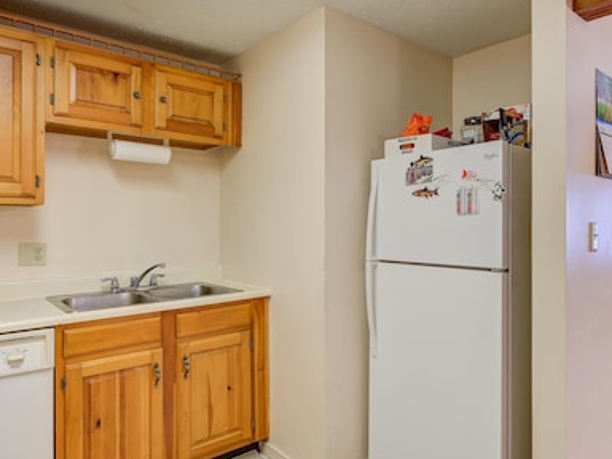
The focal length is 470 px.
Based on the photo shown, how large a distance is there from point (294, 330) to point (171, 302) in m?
0.64

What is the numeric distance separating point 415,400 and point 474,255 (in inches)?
29.4

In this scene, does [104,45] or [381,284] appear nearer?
[381,284]

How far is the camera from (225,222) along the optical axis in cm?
310

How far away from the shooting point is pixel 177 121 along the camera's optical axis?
266 centimetres

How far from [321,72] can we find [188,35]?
0.91 metres

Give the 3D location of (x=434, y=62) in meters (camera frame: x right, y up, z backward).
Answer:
(0.79, 1.01, -2.79)

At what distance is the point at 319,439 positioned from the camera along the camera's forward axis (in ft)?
7.54

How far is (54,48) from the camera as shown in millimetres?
2281

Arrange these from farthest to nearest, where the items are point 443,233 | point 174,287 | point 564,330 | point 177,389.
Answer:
1. point 174,287
2. point 177,389
3. point 443,233
4. point 564,330

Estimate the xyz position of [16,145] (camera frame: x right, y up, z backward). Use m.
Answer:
(-1.29, 0.38, -2.20)

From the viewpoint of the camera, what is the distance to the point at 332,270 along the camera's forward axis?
7.57 feet

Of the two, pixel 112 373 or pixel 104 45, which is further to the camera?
pixel 104 45

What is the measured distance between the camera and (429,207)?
6.66 ft

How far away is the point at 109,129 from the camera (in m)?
2.46

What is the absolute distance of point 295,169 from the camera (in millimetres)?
2448

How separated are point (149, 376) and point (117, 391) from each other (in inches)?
5.7

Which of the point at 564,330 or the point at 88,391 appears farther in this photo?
the point at 88,391

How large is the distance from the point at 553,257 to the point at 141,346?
6.01 ft

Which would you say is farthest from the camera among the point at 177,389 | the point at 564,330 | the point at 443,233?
the point at 177,389

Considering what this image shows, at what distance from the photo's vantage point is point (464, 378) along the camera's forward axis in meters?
1.90

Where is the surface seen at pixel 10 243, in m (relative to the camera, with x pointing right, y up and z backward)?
(-1.48, -0.07, -2.48)

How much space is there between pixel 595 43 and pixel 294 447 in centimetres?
236
